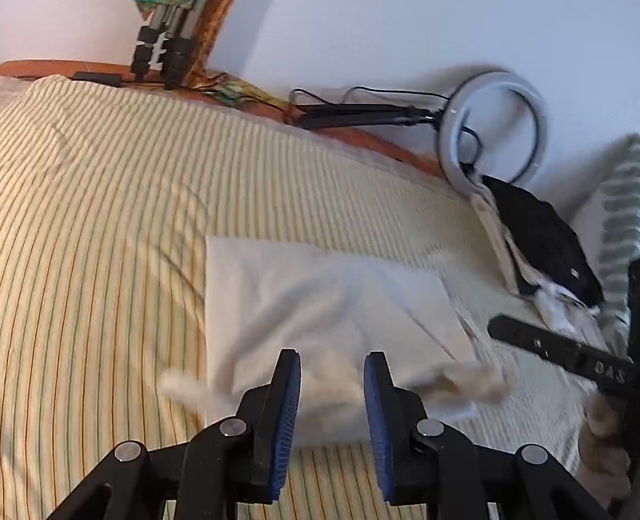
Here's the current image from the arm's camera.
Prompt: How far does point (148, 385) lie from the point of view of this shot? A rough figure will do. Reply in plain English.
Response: Point (148, 385) lies at roughly 18 cm from the camera.

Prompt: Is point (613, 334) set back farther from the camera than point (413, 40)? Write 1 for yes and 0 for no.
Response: 1

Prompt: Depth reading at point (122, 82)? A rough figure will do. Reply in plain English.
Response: In camera coordinates, point (122, 82) has a depth of 35 cm.

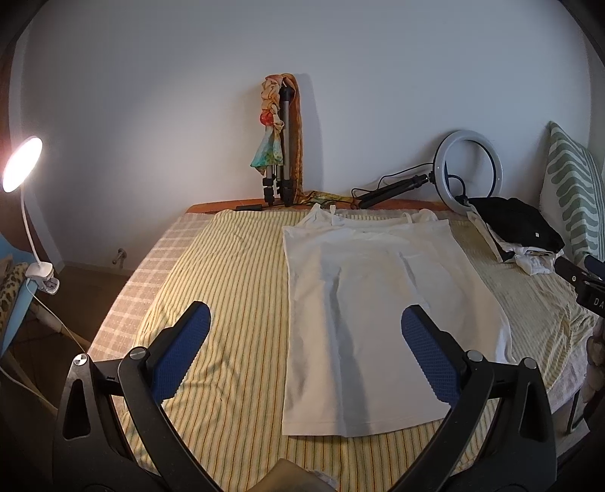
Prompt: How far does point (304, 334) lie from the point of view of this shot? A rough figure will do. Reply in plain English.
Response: Point (304, 334) lies at roughly 29 cm from the camera.

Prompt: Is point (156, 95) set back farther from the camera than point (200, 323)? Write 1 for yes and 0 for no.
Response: 1

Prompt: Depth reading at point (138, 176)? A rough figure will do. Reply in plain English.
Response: In camera coordinates, point (138, 176) has a depth of 62 cm.

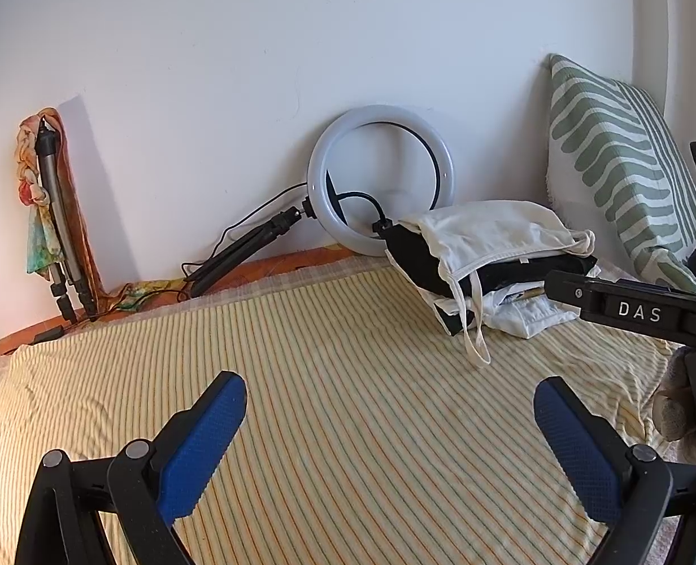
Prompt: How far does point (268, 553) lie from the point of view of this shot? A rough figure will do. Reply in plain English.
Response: Point (268, 553) lies at roughly 20 cm from the camera.

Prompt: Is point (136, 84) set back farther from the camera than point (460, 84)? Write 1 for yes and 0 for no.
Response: 0

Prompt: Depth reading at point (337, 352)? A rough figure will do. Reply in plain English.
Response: In camera coordinates, point (337, 352) has a depth of 39 cm.

